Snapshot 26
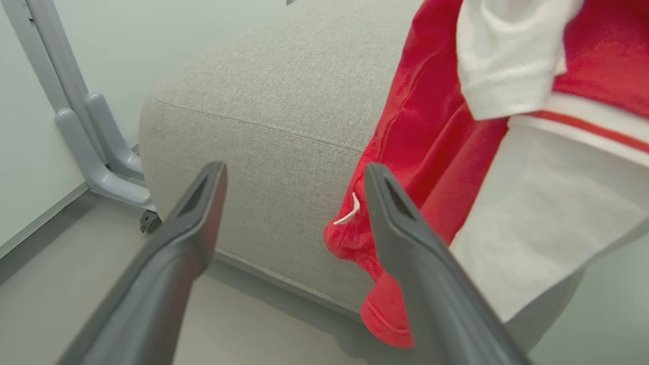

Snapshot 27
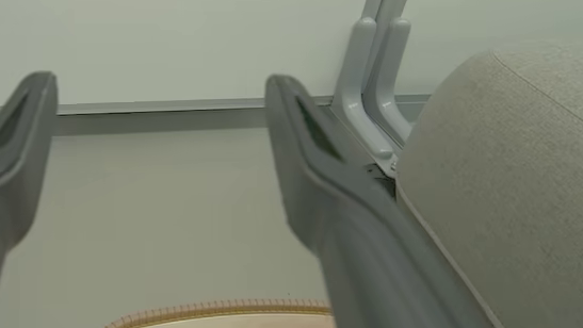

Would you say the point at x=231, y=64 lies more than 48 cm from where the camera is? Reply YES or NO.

YES

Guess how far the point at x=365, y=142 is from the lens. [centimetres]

90.7 cm

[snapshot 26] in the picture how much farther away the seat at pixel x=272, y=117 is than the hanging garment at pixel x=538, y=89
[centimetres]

23.4 cm

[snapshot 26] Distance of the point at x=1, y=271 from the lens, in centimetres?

56.5 cm

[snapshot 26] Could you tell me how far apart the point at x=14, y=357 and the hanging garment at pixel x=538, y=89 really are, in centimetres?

69.8 cm

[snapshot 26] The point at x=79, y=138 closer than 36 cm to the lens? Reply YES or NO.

NO

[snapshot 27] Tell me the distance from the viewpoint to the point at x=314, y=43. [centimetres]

89.2 cm

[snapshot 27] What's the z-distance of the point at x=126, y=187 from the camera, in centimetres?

78.5 cm

